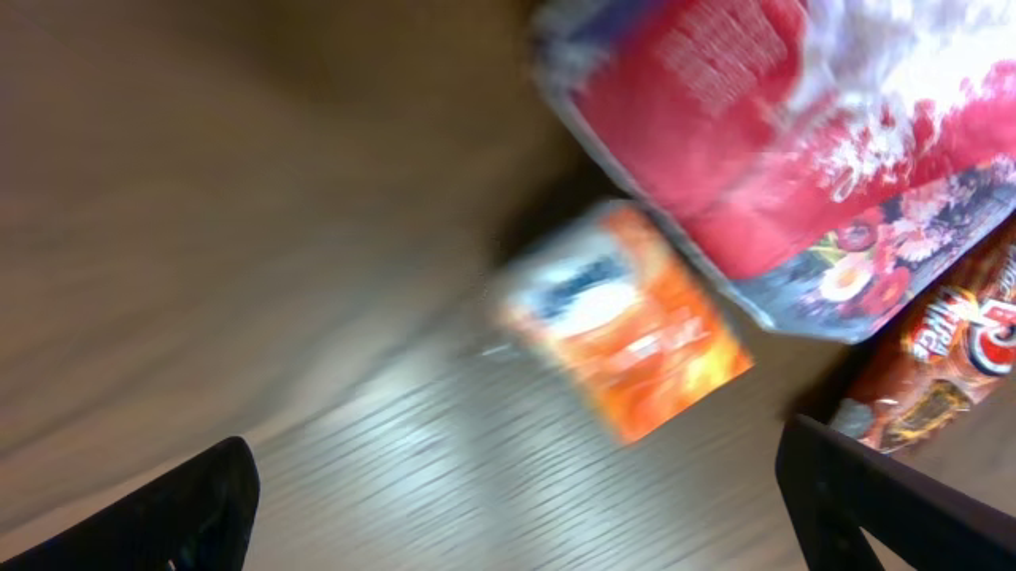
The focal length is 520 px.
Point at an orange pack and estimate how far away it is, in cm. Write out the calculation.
Pixel: (605, 302)
Opposite edges: (565, 367), (688, 274)
Span in the image = sqrt((688 - 565)**2 + (367 - 274)**2) = 154 px
True span ~ 4.8 cm
Distance = focal length * true span / span in the image = 520 * 4.8 / 154 = 16.2 cm
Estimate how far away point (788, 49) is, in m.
0.116
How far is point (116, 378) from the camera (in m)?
0.178
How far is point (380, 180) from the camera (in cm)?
16.8
